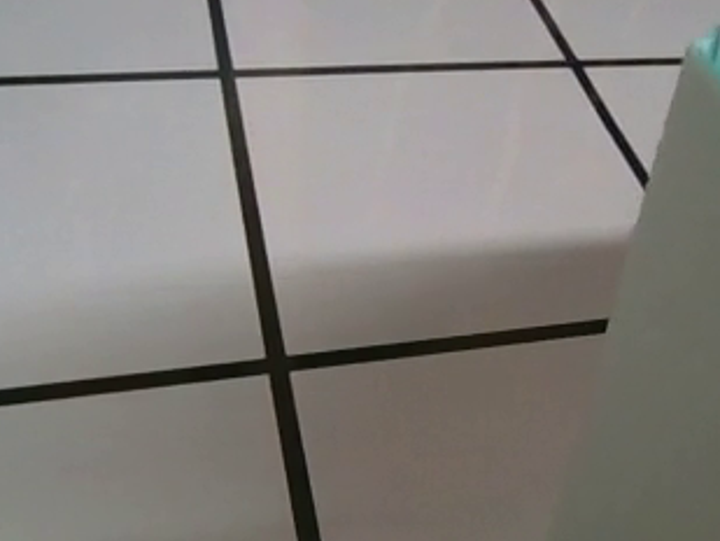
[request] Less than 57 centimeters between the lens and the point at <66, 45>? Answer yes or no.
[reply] yes
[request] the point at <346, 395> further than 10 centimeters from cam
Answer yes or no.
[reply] yes
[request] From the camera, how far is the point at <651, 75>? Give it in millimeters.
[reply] Maybe 267 millimeters.
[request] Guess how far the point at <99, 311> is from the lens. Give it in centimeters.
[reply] The depth is 19.0 centimeters.
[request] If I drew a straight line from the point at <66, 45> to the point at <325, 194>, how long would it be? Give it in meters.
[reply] Straight line: 0.088 meters.
